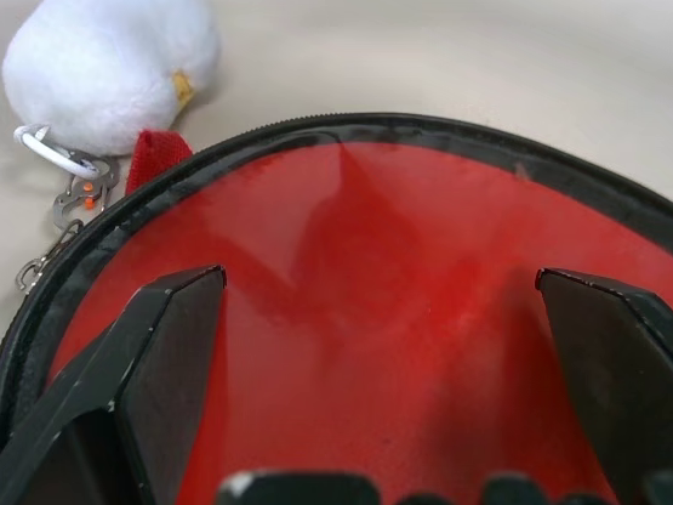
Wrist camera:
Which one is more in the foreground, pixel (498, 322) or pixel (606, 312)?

pixel (606, 312)

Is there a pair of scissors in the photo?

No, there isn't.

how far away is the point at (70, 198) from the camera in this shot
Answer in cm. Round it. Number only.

14

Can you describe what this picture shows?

Dark gripper fingers are positioned over a shiny red round object with a black rim, with a fluffy white charm and metal clasp beside it on a pale surface.

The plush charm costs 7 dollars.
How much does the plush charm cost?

7 dollars

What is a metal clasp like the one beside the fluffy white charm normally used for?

Attaching a charm to something

